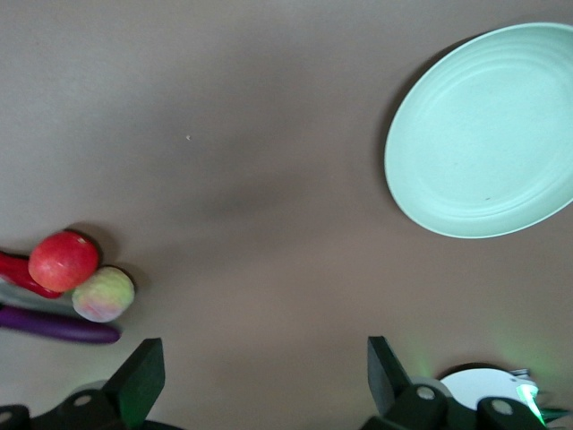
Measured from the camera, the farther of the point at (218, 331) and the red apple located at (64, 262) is the point at (218, 331).
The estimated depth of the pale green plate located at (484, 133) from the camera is 36.4 centimetres.
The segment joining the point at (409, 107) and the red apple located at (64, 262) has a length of 44.8 centimetres.
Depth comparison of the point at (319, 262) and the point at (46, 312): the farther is the point at (46, 312).
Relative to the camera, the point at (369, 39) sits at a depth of 32.9 centimetres.
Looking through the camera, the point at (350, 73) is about 34.6 centimetres away.
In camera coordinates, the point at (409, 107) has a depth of 34.6 centimetres.
